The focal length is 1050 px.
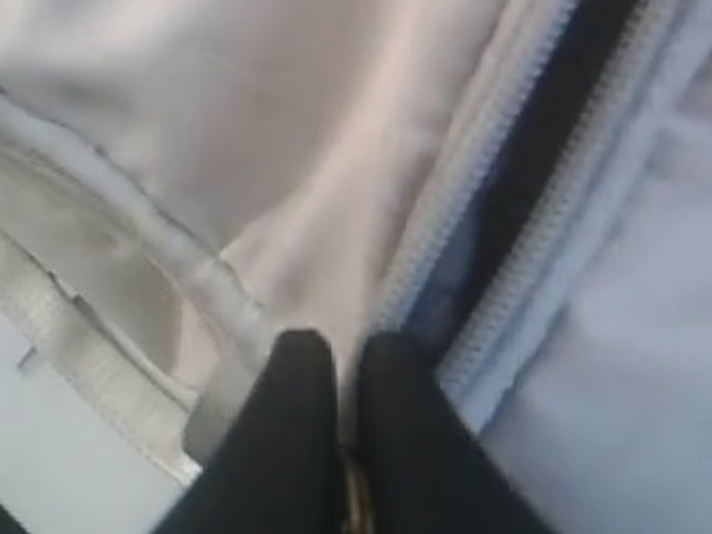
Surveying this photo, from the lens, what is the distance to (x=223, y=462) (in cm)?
9.1

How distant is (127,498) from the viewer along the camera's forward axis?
13.85 inches

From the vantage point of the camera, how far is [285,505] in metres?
0.085

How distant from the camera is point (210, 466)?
0.296 ft

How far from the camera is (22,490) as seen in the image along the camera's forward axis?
0.372 meters

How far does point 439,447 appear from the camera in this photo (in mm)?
93
